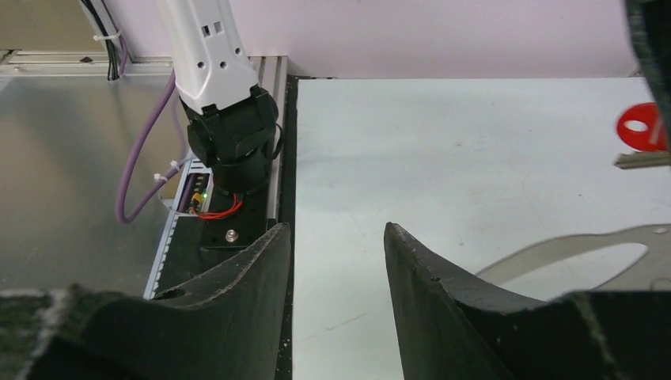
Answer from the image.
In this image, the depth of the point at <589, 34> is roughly 63.2 cm.
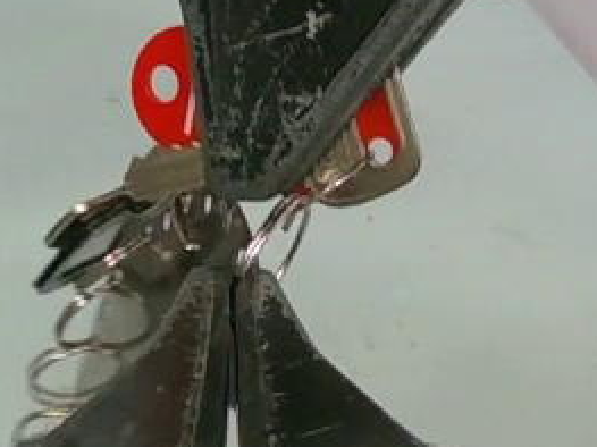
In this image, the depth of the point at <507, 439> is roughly 51.8 cm.
